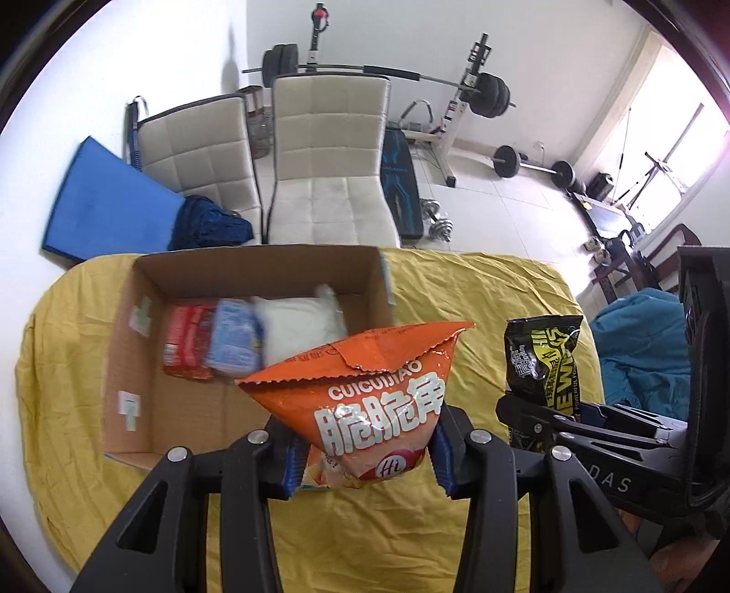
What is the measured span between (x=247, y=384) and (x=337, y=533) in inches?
12.21

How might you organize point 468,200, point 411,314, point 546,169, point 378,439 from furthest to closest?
1. point 546,169
2. point 468,200
3. point 411,314
4. point 378,439

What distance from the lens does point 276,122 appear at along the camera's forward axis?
2.389 feet

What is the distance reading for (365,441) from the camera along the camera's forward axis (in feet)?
0.258

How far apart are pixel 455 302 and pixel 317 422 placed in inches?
15.21

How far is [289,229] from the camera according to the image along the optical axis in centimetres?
82.1

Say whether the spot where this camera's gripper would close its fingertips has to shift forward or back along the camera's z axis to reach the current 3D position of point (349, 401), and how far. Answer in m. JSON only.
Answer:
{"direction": "back", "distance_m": 0.049}

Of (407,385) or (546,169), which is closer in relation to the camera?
(407,385)

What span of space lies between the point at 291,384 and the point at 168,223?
2.702 feet

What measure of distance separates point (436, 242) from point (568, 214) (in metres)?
1.546

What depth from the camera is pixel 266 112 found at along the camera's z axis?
1415 millimetres

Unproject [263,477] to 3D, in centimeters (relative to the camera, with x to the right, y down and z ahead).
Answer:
(-2.9, 4.7, 6.5)

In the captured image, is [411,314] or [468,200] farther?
[468,200]

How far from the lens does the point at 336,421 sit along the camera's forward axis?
7.8cm

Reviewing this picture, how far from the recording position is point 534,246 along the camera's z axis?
5.163ft

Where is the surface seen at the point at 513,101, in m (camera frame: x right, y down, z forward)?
(1.123, -1.595, 1.487)

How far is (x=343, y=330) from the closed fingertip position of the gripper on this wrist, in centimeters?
20.6

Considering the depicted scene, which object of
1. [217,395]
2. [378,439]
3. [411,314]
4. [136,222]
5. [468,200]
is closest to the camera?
[378,439]

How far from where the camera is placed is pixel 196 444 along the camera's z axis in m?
0.278

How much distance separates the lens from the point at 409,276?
1.405 ft

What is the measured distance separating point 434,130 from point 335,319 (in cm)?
203.2

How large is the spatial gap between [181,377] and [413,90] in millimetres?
2018

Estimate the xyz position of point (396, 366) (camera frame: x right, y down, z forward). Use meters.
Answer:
(0.010, 0.019, 0.090)

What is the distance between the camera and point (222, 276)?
33.0 cm

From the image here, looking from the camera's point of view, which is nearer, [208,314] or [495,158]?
[208,314]

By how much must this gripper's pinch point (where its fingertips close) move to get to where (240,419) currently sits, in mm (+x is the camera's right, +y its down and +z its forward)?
(-157, 102, 174)

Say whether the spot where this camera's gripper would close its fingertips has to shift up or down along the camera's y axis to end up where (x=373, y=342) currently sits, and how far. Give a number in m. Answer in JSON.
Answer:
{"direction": "up", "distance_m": 0.023}
